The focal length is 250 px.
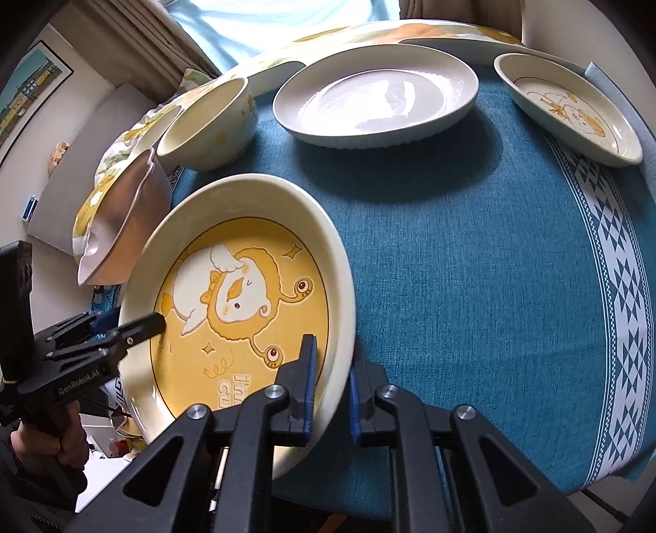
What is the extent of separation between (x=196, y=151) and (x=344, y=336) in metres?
0.201

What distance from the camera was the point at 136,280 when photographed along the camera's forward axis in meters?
0.171

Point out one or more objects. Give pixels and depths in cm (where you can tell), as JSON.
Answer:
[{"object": "plain white plate", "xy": [375, 94], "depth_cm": 18.3}, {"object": "teal tablecloth", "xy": [470, 253], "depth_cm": 12.5}, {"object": "small duck plate", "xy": [569, 109]}]

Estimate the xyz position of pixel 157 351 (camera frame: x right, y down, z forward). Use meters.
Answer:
(-0.141, 0.059, 0.167)

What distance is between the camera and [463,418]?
0.062 metres

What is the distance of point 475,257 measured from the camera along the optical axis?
0.123 m

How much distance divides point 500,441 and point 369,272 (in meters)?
0.109

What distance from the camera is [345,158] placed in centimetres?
17.4

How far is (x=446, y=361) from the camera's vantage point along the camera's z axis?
11.2cm

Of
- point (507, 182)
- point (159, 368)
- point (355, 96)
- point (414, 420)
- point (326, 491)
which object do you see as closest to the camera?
point (414, 420)

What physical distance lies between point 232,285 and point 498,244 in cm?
16.8

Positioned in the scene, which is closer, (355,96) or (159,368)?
(159,368)

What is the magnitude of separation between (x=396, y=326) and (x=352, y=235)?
0.198 ft

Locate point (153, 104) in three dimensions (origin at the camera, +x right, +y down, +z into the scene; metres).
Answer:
(-1.123, -1.126, 1.021)

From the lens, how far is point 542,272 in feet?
0.346

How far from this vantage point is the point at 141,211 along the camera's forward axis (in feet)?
0.553

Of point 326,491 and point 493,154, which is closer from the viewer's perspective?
point 326,491

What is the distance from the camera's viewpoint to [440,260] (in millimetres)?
130
